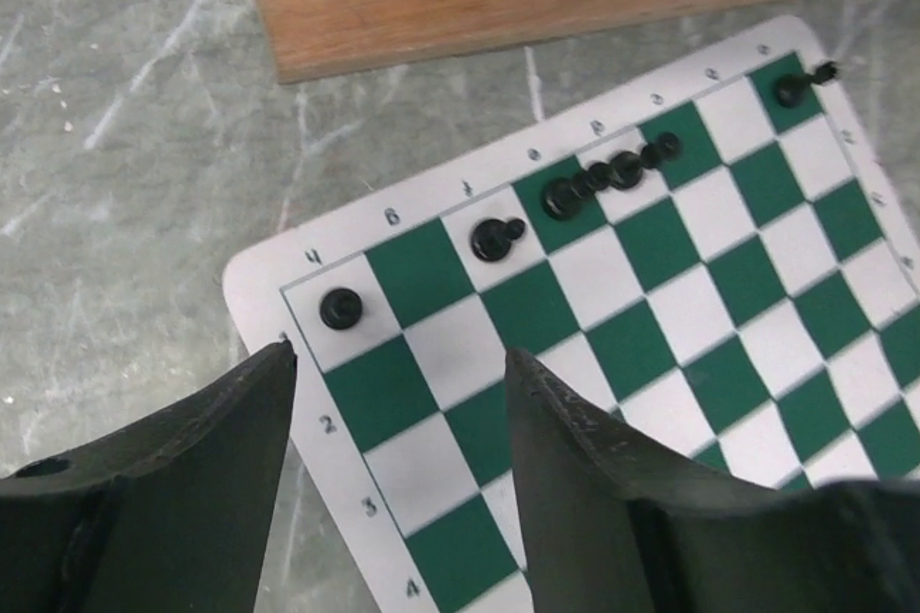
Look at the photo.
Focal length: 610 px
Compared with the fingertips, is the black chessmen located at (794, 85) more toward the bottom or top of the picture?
Top

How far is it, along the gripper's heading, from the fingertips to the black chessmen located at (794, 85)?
Roughly 7.8 in

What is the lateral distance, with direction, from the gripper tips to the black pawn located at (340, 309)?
1.1 in left

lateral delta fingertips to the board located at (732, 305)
6.1 in right

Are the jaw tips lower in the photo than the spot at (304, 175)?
Yes

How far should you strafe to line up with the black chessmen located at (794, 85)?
7.6 in right

